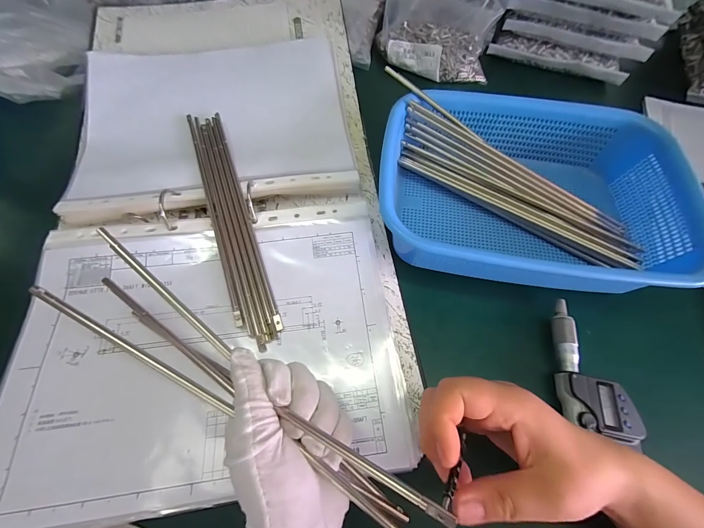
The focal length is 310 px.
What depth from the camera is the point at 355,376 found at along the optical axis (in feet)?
0.826

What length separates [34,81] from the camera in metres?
0.400

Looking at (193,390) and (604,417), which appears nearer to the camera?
(193,390)

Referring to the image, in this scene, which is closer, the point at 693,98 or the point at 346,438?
the point at 346,438

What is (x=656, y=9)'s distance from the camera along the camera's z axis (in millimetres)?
365

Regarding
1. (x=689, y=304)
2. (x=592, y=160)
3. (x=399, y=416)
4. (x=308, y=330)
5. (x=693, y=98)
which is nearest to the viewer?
(x=399, y=416)

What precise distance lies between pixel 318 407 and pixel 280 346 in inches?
3.08

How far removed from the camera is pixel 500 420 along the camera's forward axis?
176 millimetres

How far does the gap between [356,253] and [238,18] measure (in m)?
0.393

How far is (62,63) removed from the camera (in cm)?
40.8

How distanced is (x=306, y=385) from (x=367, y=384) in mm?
65

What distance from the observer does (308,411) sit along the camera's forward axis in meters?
0.193

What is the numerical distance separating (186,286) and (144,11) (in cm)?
42.8

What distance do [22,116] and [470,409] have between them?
674 millimetres

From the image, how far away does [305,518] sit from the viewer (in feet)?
0.534

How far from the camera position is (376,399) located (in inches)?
9.53

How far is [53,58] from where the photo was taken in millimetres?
400

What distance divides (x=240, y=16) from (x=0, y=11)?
0.282m

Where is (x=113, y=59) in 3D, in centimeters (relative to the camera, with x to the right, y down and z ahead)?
(-29.4, -25.2, 38.3)

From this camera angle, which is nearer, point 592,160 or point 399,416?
point 399,416

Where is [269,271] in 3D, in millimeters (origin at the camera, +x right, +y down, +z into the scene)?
(-77, 7, 288)

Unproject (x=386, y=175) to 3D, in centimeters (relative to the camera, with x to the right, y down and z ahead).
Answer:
(3.1, -8.1, 28.5)

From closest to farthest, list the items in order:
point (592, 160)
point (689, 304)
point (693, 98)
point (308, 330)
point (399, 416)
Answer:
point (399, 416) < point (308, 330) < point (689, 304) < point (592, 160) < point (693, 98)
